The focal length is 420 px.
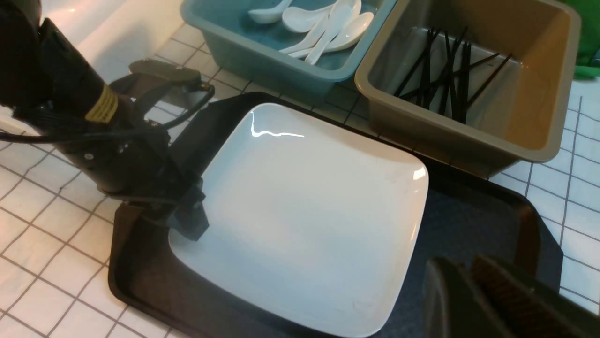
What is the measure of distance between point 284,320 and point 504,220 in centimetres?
28.3

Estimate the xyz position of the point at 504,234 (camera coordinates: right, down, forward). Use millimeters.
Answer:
(226, 66, 493)

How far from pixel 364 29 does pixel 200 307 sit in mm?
443

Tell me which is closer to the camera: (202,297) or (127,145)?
(127,145)

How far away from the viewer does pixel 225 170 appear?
501 mm

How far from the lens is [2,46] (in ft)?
0.794

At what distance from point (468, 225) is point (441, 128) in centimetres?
12.0

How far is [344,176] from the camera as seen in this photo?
0.513 meters

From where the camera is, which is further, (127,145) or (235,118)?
(235,118)

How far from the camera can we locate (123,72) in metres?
0.539

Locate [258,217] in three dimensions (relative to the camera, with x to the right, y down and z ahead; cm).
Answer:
(-5.6, 4.5, 47.2)

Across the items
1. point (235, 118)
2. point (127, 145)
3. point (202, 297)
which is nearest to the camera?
point (127, 145)

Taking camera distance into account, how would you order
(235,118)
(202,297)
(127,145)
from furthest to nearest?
(235,118), (202,297), (127,145)

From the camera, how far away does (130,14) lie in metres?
0.501

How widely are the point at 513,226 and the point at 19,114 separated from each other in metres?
0.490

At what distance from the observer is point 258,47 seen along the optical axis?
0.498 meters

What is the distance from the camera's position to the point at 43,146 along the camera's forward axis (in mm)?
502

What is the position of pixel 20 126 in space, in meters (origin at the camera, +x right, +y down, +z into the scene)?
(-0.333, -0.058, 0.494)

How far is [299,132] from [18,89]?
32.0 cm

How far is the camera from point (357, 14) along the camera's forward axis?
2.150 feet

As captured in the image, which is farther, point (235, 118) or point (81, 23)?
point (235, 118)

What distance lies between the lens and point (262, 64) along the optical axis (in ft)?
1.730

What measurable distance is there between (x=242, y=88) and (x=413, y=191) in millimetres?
266
